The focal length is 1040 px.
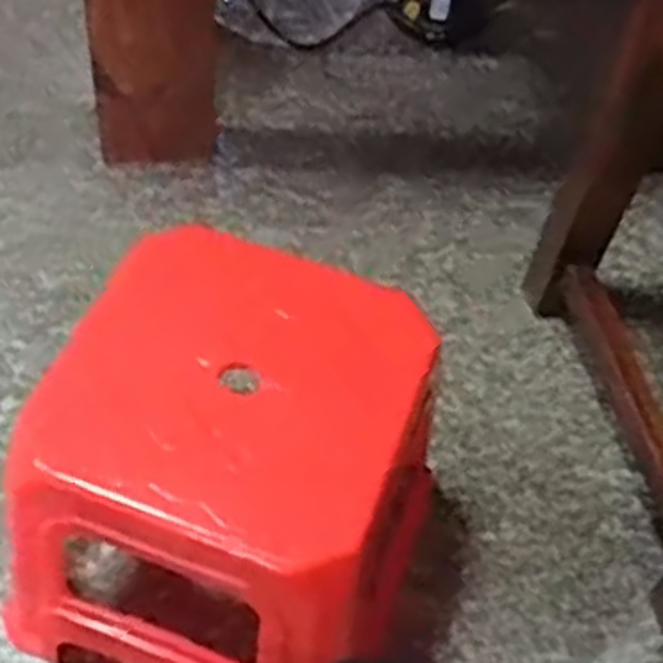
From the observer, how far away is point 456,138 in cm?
126.1

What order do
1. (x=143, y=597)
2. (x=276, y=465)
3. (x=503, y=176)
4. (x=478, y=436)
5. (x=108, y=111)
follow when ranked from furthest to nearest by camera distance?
1. (x=503, y=176)
2. (x=108, y=111)
3. (x=478, y=436)
4. (x=143, y=597)
5. (x=276, y=465)

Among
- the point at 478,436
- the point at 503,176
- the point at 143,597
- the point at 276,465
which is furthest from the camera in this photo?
the point at 503,176

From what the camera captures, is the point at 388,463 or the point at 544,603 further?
the point at 544,603

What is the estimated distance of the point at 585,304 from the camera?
102.9 centimetres

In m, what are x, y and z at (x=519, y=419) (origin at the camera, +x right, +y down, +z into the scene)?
(0.184, 0.087, 1.026)

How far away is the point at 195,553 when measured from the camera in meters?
0.651

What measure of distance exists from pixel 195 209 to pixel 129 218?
0.251 ft

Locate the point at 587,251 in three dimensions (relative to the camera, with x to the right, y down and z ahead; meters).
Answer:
(0.254, -0.079, 1.045)

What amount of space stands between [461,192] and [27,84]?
567mm

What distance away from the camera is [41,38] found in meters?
1.353

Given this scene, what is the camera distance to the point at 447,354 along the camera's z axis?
106.9cm

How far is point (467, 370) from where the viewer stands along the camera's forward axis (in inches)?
41.66

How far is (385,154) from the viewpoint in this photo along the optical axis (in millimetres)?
1246

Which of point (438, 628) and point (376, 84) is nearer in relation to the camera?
point (438, 628)

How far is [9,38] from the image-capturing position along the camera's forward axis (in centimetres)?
135.5

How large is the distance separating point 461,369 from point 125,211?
415 mm

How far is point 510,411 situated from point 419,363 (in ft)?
1.028

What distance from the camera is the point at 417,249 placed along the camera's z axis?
1.168 meters

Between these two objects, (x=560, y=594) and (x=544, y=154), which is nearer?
(x=560, y=594)

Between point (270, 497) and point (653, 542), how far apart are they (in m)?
0.459

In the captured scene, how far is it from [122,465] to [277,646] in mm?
162

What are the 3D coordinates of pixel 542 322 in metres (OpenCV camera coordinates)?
(0.224, -0.009, 1.111)
